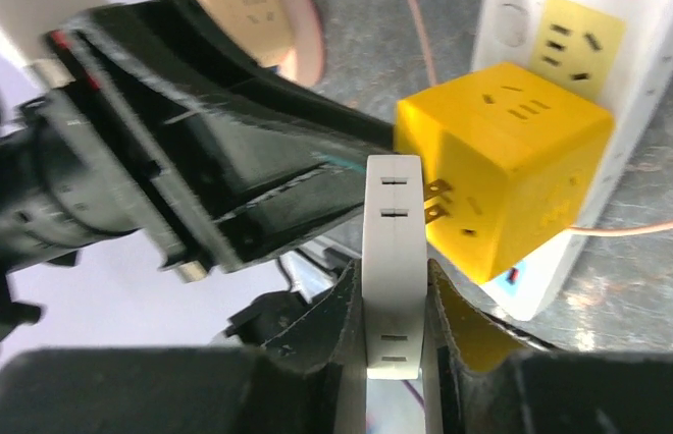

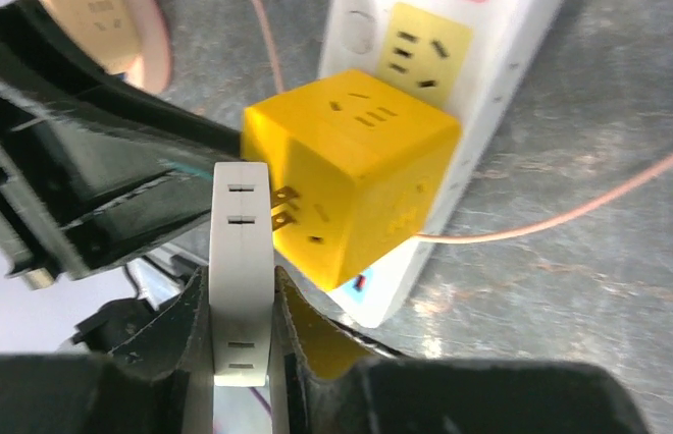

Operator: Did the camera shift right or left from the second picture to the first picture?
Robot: Left
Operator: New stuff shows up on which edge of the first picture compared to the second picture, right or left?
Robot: Left
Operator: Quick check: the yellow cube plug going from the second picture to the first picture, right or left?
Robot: Right
